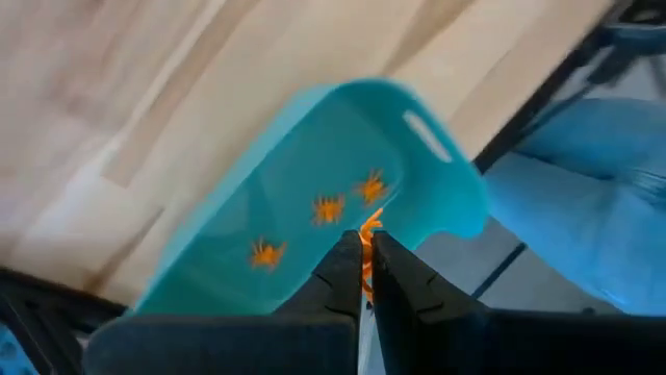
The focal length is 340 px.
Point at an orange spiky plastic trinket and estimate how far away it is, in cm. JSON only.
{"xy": [329, 206], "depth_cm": 26.5}
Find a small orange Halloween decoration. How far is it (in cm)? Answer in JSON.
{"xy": [266, 254], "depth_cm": 26.4}
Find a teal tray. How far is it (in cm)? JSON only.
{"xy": [355, 128], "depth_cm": 24.6}
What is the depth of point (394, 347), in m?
0.073
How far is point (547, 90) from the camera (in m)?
0.295
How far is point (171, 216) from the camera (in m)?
0.231
